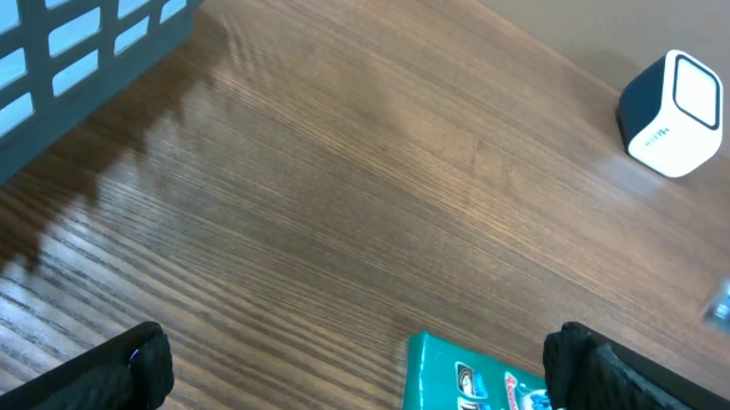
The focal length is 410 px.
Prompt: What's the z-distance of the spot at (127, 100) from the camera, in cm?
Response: 23.3 cm

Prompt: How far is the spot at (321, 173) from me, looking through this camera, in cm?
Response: 26.4 cm

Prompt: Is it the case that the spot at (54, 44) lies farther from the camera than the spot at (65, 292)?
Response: No

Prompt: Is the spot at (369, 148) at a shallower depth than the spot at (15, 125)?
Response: No

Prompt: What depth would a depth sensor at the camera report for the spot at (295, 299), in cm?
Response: 21.2 cm

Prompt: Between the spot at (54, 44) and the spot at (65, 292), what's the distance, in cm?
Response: 10.1 cm

